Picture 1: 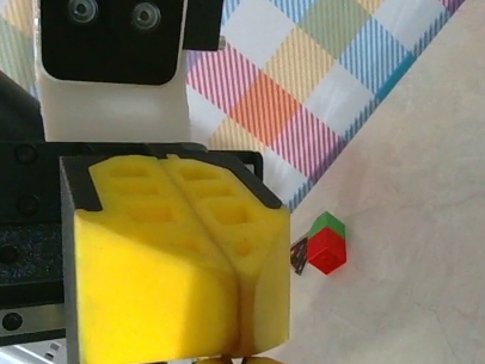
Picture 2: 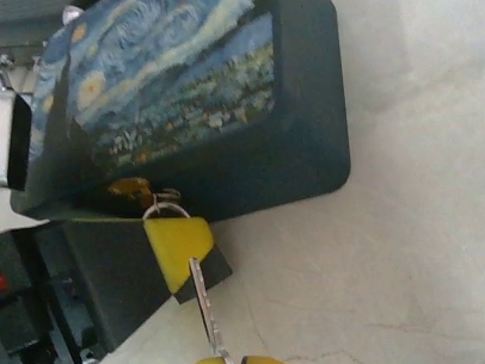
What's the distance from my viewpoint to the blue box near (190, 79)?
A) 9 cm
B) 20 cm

B

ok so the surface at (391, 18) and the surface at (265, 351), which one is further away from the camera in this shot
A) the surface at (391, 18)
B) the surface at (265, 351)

A

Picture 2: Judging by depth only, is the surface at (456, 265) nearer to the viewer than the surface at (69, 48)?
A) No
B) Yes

B

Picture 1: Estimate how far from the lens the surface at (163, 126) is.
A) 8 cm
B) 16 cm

B

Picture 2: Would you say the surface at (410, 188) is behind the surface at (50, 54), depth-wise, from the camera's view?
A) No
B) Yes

A

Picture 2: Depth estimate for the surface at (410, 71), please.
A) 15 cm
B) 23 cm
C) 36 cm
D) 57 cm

B

